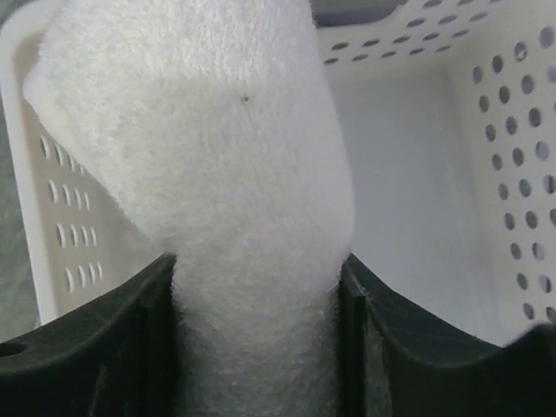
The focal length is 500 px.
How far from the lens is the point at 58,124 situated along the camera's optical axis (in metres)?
0.127

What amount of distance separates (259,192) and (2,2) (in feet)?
0.635

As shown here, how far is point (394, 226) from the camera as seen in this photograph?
25.5 centimetres

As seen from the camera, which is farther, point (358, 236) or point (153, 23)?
point (358, 236)

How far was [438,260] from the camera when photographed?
0.845ft

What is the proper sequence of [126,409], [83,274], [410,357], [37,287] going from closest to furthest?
[410,357], [126,409], [37,287], [83,274]

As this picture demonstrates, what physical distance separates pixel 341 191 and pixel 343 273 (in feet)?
0.065

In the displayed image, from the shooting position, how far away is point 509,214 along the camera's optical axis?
0.831 feet

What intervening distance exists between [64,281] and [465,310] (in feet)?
0.637

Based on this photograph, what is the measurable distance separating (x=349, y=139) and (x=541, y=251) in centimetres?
10.7

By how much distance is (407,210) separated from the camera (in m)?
0.257

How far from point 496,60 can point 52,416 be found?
0.240 meters

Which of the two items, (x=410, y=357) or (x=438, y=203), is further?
(x=438, y=203)

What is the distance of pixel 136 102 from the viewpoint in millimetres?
115

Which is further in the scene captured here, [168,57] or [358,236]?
[358,236]

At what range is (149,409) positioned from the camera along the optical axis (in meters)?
0.101

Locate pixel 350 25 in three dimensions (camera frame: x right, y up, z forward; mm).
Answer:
(30, 75, 205)

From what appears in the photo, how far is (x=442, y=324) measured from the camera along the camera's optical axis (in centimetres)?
8.6

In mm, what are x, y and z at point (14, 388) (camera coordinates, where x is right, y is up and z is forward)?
(-27, -18, 52)

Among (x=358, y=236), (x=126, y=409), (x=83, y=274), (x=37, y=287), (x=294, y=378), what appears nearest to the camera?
(x=126, y=409)

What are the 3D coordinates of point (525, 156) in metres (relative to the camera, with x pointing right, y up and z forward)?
(0.116, 0.024, 0.233)

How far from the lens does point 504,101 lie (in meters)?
0.239

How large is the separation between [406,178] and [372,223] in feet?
0.098
